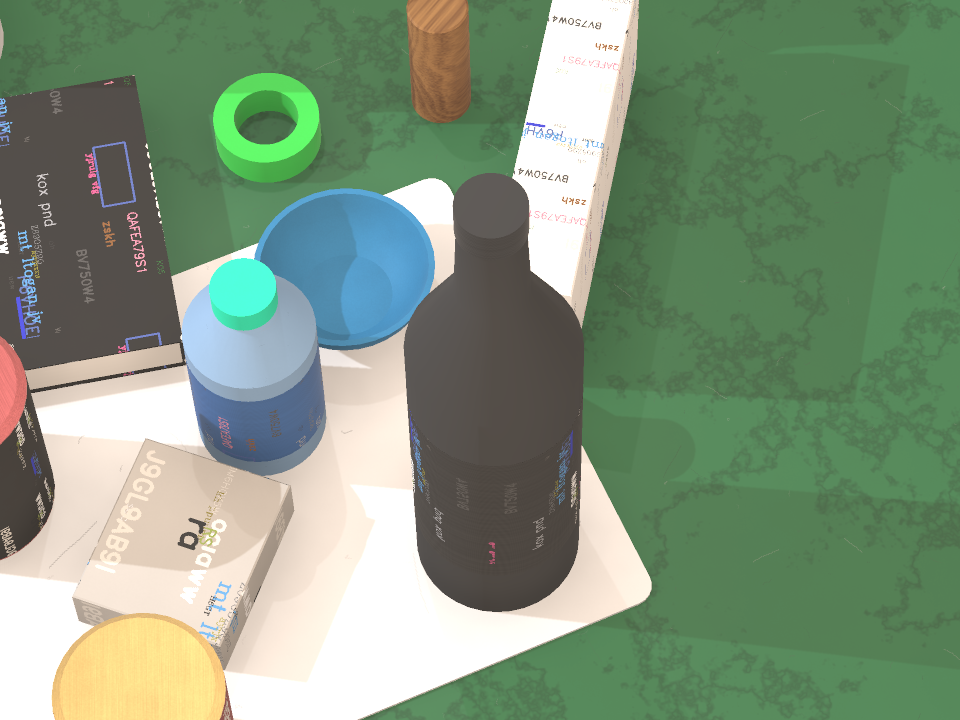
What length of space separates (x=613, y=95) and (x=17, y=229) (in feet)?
0.97

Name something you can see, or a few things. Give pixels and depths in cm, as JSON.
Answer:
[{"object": "bowl", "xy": [351, 263], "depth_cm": 166.8}]

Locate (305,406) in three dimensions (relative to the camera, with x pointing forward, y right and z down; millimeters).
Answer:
(1580, -81, 22)

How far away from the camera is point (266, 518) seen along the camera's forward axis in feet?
5.17

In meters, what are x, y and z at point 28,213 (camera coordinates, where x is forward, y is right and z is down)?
(1.661, -0.219, -0.071)

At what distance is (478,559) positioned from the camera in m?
1.53

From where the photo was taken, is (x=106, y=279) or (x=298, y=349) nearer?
(x=298, y=349)

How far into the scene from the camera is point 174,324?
1.63m

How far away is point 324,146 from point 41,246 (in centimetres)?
15.4

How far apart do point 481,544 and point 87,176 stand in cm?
29.9

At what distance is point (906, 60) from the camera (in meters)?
1.73

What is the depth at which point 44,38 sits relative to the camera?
5.710 feet

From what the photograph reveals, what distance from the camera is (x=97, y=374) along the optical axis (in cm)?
164.1

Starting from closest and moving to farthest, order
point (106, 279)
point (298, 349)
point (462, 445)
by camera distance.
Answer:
point (462, 445)
point (298, 349)
point (106, 279)

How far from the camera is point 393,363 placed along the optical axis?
1646 mm

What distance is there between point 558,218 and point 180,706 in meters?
0.30

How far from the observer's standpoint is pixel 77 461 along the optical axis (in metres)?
1.62

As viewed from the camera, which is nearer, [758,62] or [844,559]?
[844,559]
